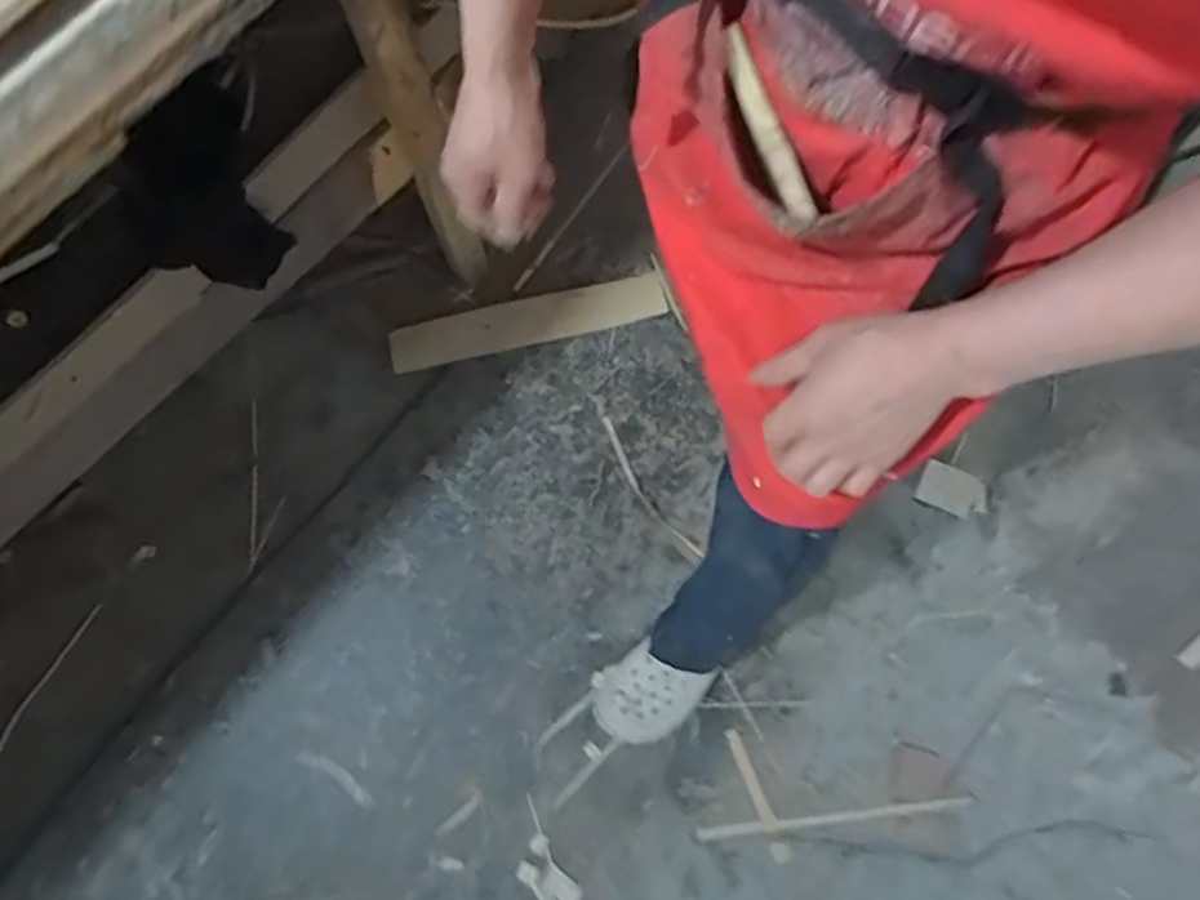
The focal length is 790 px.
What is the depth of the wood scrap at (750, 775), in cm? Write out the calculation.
Edge pixels: (728, 729), (769, 821)
Physical size ≈ 13.5 cm
Size in the image = √((769 − 728)² + (821 − 729)²) = 101 px
Depth = focal length × physical size ÷ size in the image = 790 × 13.5 ÷ 101 = 105.6 cm
